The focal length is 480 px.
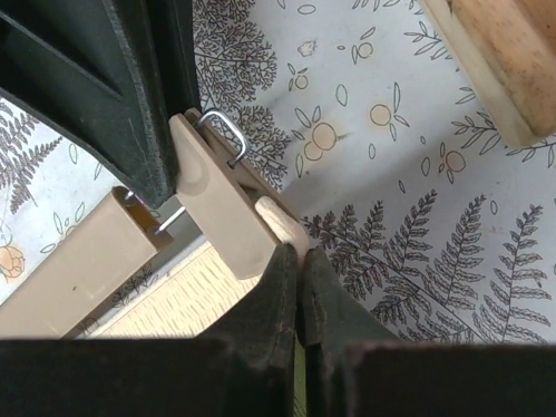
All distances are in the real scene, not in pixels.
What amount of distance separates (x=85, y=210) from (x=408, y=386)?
230 millimetres

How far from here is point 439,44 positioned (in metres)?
0.179

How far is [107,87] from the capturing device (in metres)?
0.147

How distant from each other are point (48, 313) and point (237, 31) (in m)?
0.135

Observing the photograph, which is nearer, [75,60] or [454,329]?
[75,60]

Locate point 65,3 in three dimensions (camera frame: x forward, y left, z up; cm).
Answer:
(14.0, 6.1, 5.9)

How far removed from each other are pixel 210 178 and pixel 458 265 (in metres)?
0.100

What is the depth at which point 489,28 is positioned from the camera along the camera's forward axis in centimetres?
12.4

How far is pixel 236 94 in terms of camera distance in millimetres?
208

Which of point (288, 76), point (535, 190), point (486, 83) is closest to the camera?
point (486, 83)

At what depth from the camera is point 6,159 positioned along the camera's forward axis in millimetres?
253

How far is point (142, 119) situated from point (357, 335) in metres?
0.101

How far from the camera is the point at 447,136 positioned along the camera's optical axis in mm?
180

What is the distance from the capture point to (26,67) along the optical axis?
0.506 ft

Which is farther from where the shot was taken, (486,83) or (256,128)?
(256,128)

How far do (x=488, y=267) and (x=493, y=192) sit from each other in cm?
2.8

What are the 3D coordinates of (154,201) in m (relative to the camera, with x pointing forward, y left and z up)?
(0.162, 0.040, 0.002)

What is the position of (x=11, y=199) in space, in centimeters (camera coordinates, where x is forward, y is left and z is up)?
(25.3, 13.6, 0.5)

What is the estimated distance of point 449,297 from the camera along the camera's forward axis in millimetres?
184

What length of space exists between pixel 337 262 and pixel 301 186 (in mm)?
34

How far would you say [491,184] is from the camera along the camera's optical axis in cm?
17.6

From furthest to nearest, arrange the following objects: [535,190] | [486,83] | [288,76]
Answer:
[288,76], [535,190], [486,83]

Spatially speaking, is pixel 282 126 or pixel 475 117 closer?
pixel 475 117
